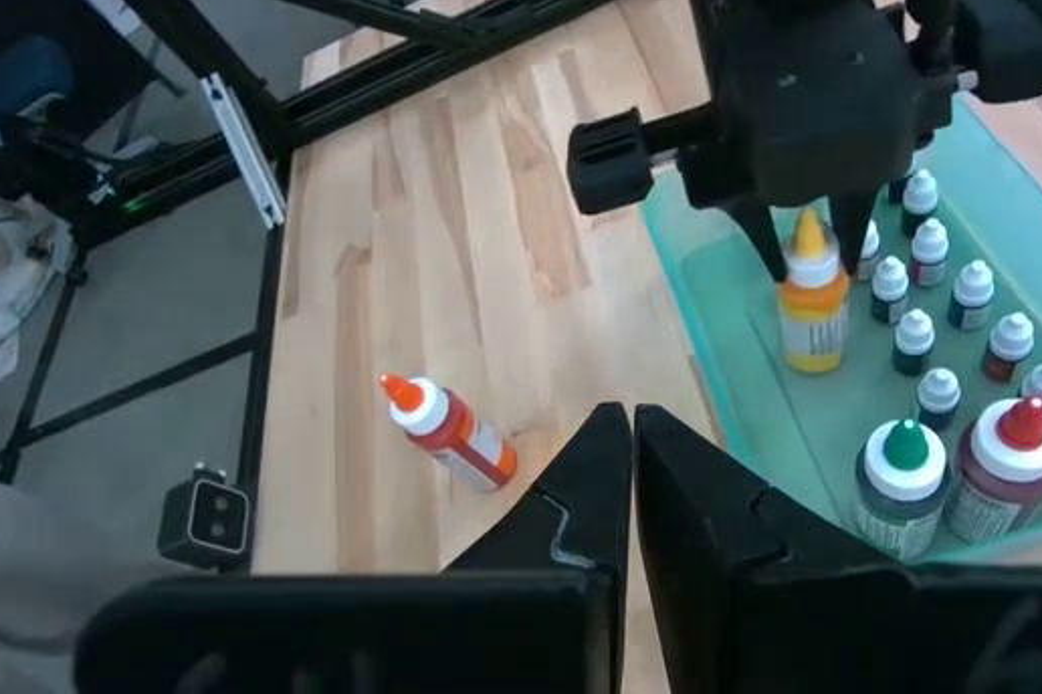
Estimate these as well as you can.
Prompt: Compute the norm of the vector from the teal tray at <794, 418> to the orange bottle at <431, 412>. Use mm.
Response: 197 mm.

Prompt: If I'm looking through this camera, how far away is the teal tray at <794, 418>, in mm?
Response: 365 mm.

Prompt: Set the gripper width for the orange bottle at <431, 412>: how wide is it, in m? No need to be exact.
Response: 0.03 m.

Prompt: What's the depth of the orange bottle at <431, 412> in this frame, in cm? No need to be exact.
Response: 34 cm.

